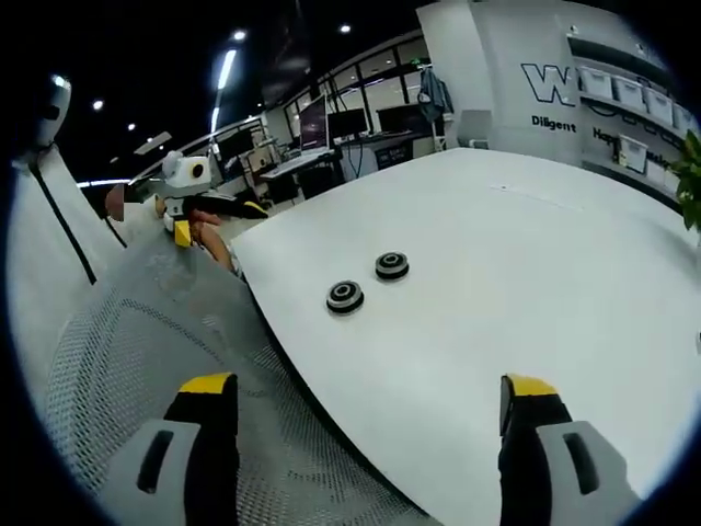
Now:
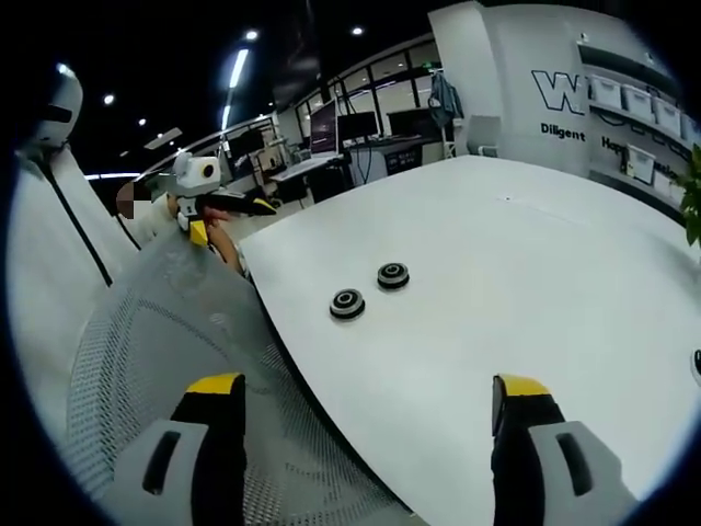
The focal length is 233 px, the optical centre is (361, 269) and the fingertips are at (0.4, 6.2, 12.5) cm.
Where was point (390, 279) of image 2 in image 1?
[389, 269]
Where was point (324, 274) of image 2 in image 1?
[319, 268]
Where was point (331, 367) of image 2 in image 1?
[330, 364]
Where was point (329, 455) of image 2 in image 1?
[329, 456]
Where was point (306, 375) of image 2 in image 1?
[303, 373]
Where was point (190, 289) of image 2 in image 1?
[181, 292]
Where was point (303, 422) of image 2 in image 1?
[302, 423]
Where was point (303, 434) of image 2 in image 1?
[302, 436]
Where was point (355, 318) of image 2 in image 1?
[353, 311]
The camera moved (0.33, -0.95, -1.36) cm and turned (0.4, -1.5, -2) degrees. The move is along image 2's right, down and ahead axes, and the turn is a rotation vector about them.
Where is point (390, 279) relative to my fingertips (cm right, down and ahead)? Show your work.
Same point in image 1: (389, 269)
Lens distortion: small
Without the rotation = (389, 269) rotated by (-0.4, 1.5, 2) degrees = (395, 272)
Shift in y = 272 − 279 = -7 px, too small to triangulate
Depth ≈ 30.3 cm
Right of the camera = (x − centre x) × depth / focal length = (390 − 361) × 30.3 / 233 = 3.8 cm
Down from the camera = (y − centre y) × depth / focal length = (279 − 269) × 30.3 / 233 = 1.3 cm
From the fingertips = (right, down, depth) − fingertips = (3.8, 1.3, 30.3) − (0.4, 6.2, 12.5) = (3.4, -4.9, 17.8) cm
If I closed now, would that point be between the fingertips? no
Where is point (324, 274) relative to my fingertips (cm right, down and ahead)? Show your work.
Same point in image 1: (319, 268)
Lens distortion: small
Without the rotation = (319, 268) rotated by (-0.4, 1.5, 2) degrees = (325, 268)
Shift in y = 268 − 274 = -6 px, too small to triangulate
Depth ≈ 37.6 cm
Right of the camera = (x − centre x) × depth / focal length = (324 − 361) × 37.6 / 233 = -6.0 cm
Down from the camera = (y − centre y) × depth / focal length = (274 − 269) × 37.6 / 233 = 0.8 cm
From the fingertips = (right, down, depth) − fingertips = (-6.0, 0.8, 37.6) − (0.4, 6.2, 12.5) = (-6.4, -5.4, 25.1) cm
If I closed now, would that point be between the fingertips? no
